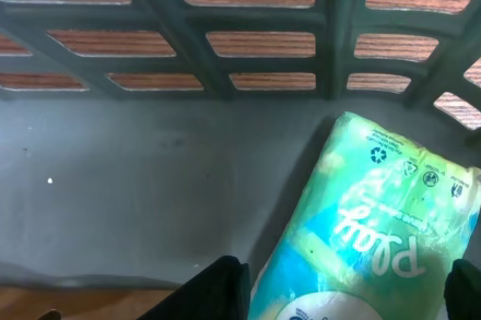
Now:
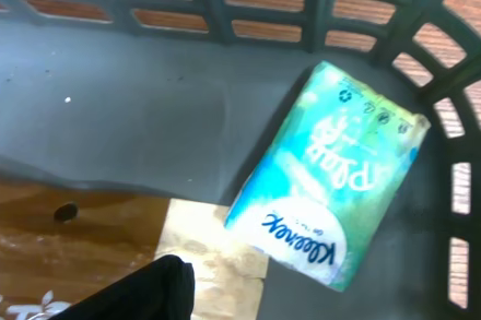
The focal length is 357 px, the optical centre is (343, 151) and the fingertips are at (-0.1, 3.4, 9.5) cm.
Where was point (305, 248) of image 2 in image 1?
out of view
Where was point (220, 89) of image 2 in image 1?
[224, 151]
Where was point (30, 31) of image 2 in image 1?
out of view
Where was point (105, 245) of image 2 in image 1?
out of view
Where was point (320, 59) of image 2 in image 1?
[343, 109]
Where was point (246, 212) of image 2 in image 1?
[264, 316]
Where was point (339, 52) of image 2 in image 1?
[364, 96]
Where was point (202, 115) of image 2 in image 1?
[205, 185]
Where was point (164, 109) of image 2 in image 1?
[159, 182]
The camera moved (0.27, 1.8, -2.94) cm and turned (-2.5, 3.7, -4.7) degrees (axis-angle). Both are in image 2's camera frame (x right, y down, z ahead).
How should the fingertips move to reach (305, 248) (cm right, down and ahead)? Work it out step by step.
In image 1: out of view, so can't triangulate
Depth by eye ≈ 13.2 cm
Right of the camera = (x - centre x) * depth / focal length = (305 - 343) * 13.2 / 357 = -1.4 cm
Down from the camera = (y - centre y) * depth / focal length = (248 - 151) * 13.2 / 357 = 3.6 cm
Offset = (right, down, depth) - fingertips = (-1.4, 3.6, 13.2) - (-0.1, 3.4, 9.5) = (-1.3, 0.2, 3.7) cm
Between the fingers? no
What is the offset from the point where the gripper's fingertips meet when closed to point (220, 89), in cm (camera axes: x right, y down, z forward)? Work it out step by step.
In image 1: (224, 151)
Lens distortion: small
Corrected for the turn = (224, 151) rotated by (2.5, -3.7, 4.7) degrees = (199, 124)
Parallax in y = 124 - 89 = 35 px
Pixels from centre = 124 - 151 = -27 px
Depth = (focal length * move down - pixels from centre * move ahead) / parallax = (357 * 1.8 - (-27) * (-2.94)) / 35 = (642.6 - 79.38) / 35 = 563.22 / 35 = 16.1 cm
Right of the camera = (x - centre x) * depth / focal length = (220 - 343) * 16.1 / 357 = -5.5 cm
Down from the camera = (y - centre y) * depth / focal length = (89 - 151) * 16.1 / 357 = -2.8 cm
Offset = (right, down, depth) - fingertips = (-5.5, -2.8, 16.1) - (-0.1, 3.4, 9.5) = (-5.4, -6.2, 6.6) cm
Between the fingers? no
